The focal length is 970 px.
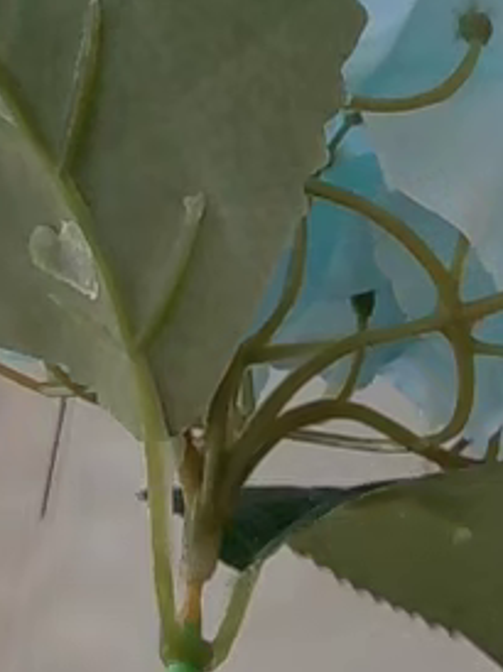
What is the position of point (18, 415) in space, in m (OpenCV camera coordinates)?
(-0.070, 0.024, 0.285)

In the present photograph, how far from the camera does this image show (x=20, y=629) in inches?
10.70

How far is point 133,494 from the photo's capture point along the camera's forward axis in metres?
0.28

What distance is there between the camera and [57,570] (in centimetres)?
27.5

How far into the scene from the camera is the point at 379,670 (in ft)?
0.86

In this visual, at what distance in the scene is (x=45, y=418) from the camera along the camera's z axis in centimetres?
28.4

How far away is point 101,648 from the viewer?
10.59 inches

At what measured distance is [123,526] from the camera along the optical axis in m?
0.28

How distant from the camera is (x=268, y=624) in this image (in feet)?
0.88

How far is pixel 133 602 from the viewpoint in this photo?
271 mm
